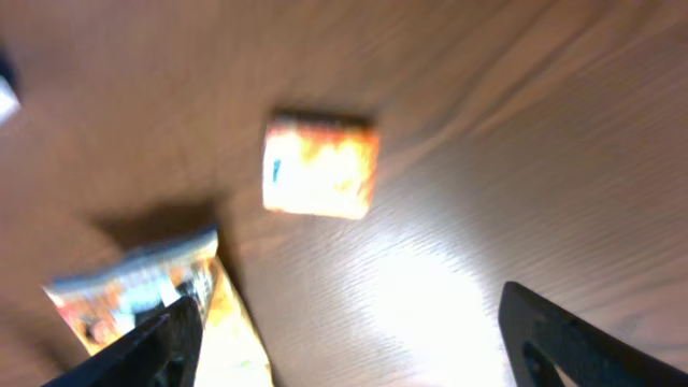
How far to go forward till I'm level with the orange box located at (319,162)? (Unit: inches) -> 5.5 in
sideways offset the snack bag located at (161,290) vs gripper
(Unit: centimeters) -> left 12.3 cm
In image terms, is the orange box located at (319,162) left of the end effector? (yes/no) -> yes
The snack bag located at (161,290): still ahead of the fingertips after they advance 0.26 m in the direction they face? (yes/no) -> no
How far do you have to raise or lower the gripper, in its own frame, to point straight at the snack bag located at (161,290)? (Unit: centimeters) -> down 8.9 cm
